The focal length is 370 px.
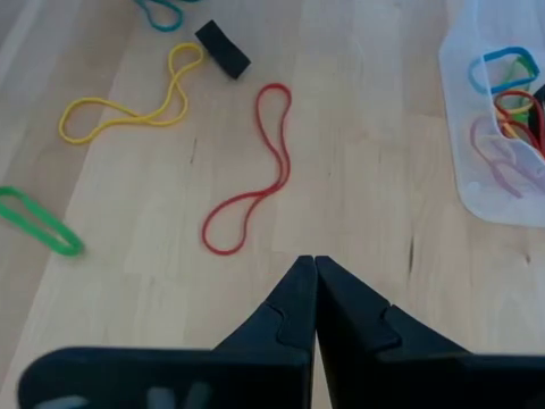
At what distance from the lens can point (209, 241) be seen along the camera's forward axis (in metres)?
0.24

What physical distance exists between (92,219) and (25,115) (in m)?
0.10

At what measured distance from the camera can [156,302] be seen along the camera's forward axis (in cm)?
22.6

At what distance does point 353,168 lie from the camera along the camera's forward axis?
27.9 centimetres

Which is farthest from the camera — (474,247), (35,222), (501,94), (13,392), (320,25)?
(320,25)

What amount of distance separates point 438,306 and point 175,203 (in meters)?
0.19

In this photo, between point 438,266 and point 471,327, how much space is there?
0.04m

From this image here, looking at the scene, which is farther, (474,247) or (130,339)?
(474,247)

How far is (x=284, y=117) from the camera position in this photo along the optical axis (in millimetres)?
290

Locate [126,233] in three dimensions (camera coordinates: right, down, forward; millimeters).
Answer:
(-97, 19, 241)

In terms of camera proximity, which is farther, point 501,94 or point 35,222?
point 501,94

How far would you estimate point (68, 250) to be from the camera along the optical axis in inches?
9.14

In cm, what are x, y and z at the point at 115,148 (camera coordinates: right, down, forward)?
(-11.4, -4.1, 26.4)

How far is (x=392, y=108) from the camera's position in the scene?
30.5cm

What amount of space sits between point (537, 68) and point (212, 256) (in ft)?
1.03

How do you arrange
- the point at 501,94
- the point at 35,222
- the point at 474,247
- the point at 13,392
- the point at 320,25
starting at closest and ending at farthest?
the point at 13,392, the point at 35,222, the point at 474,247, the point at 501,94, the point at 320,25

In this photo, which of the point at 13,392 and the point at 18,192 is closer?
the point at 13,392

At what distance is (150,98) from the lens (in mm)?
284

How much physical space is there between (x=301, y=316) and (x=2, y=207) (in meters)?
0.25

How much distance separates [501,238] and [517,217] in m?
0.02

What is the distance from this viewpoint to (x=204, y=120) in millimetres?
281

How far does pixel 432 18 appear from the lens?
1.159 feet

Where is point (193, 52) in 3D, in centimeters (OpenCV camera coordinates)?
(-6.6, -12.6, 30.6)
